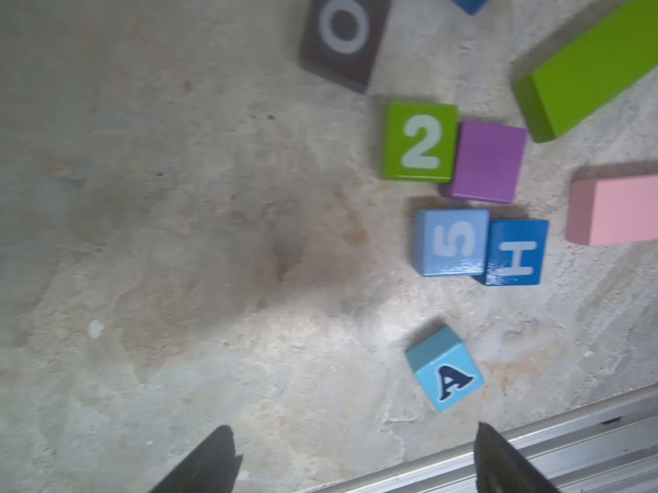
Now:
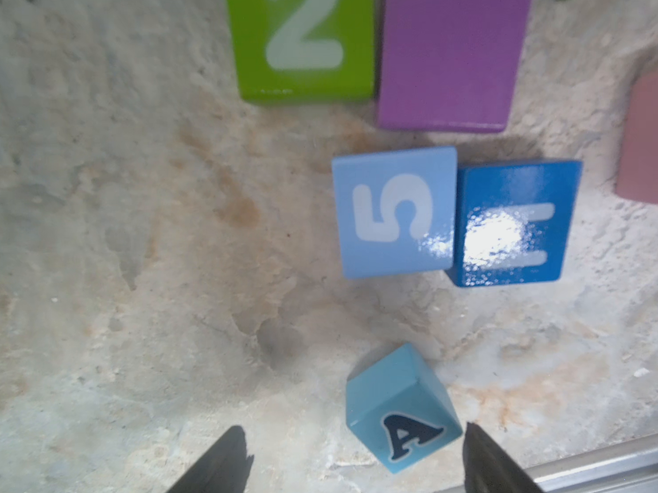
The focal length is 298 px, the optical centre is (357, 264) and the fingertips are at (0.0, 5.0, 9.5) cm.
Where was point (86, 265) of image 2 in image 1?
[255, 263]
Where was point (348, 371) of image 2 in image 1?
[407, 344]
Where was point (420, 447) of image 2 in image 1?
[458, 390]
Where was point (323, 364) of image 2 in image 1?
[391, 339]
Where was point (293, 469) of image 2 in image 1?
[358, 423]
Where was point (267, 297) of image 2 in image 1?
[363, 290]
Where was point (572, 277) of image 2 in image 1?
[545, 287]
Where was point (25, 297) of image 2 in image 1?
[208, 282]
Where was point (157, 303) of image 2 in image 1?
[293, 291]
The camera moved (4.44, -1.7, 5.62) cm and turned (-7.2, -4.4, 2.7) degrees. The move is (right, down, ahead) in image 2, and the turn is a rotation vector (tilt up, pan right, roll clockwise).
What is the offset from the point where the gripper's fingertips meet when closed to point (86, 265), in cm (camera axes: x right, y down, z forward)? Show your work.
Same point in image 1: (255, 263)
Lens distortion: small
Corrected for the turn = (255, 263) rotated by (7.2, 4.4, -2.7) degrees = (279, 230)
Disparity in x = 279 − 86 = 193 px
Pixels from centre = 279 − 357 = -78 px
Depth = (focal length × move right − pixels from centre × move ahead) ÷ disparity = (298 × 4.44 − (-78) × 5.62) ÷ 193 = (1323.12 − (-438.36)) ÷ 193 = 1761.48 ÷ 193 = 9.1 cm
Right of the camera = (x − centre x) × depth ÷ focal length = (86 − 357) × 9.1 ÷ 298 = -8.3 cm
Down from the camera = (y − centre y) × depth ÷ focal length = (265 − 264) × 9.1 ÷ 298 = 0.0 cm
Offset = (right, down, depth) − fingertips = (-8.3, 0.0, 9.1) − (0.0, 5.0, 9.5) = (-8.3, -5.0, -0.4) cm
Between the fingers? no
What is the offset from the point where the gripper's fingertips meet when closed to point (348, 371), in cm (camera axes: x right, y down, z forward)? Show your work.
Same point in image 1: (407, 344)
Lens distortion: small
Corrected for the turn = (407, 344) rotated by (7.2, 4.4, -2.7) degrees = (432, 303)
Disparity in x = 432 − 348 = 84 px
Pixels from centre = 432 − 357 = 75 px
Depth = (focal length × move right − pixels from centre × move ahead) ÷ disparity = (298 × 4.44 − 75 × 5.62) ÷ 84 = (1323.12 − 421.5) ÷ 84 = 901.62 ÷ 84 = 10.7 cm
Right of the camera ≈ -0.3 cm
Down from the camera ≈ 3.6 cm
Offset = (right, down, depth) − fingertips = (-0.3, 3.6, 10.7) − (0.0, 5.0, 9.5) = (-0.3, -1.4, 1.2) cm
Between the fingers? no
